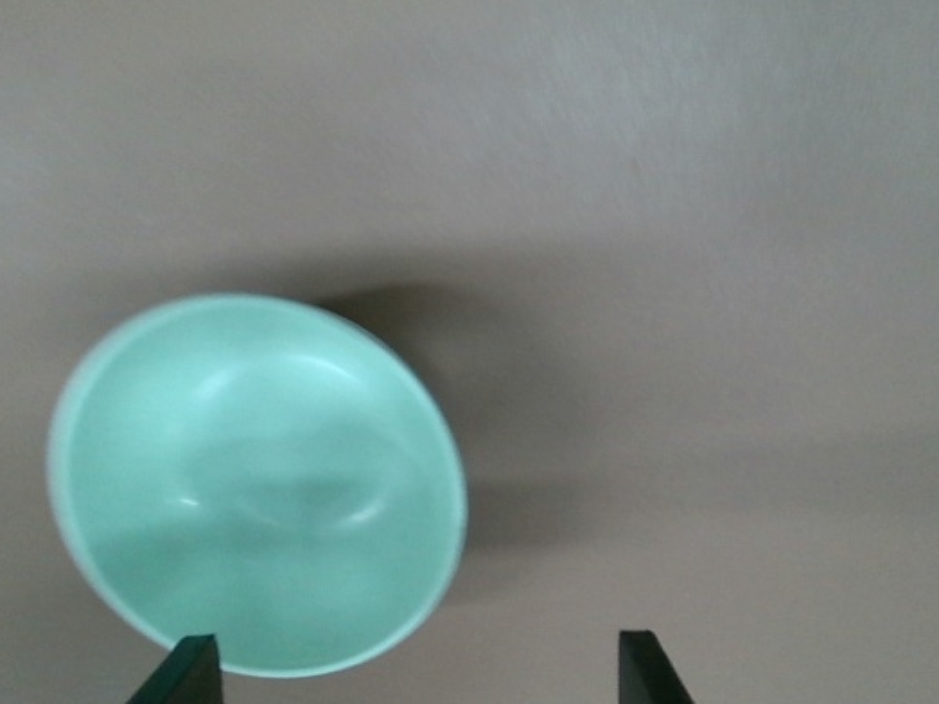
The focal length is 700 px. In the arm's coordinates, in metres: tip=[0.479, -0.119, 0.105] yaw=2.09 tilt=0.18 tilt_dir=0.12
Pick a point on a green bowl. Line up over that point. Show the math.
Green bowl: pixel (259, 485)
Going straight down, the gripper lands at: (444, 520)
Offset right in the image ≈ -0.075 m
Offset up in the image ≈ -0.003 m
Image right, in the arm's axes = (cos(yaw), sin(yaw)) = (cos(2.09), sin(2.09)) = (-0.496, 0.868)
Image up, in the arm's axes = (-sin(yaw), cos(yaw)) = (-0.868, -0.496)
Move = offset right × image right + offset up × image up = -0.075 × (-0.496, 0.868) + (-0.003) × (-0.868, -0.496) = (0.040, -0.064) m
Goal = tip + move = (0.479, -0.119) + (0.040, -0.064) = (0.519, -0.183) m
Length of the move = √(0.040² + (-0.064)²) = 0.075 m
Lined up to begin with (within 0.02 m)? 0.075 ≥ 0.02, so no
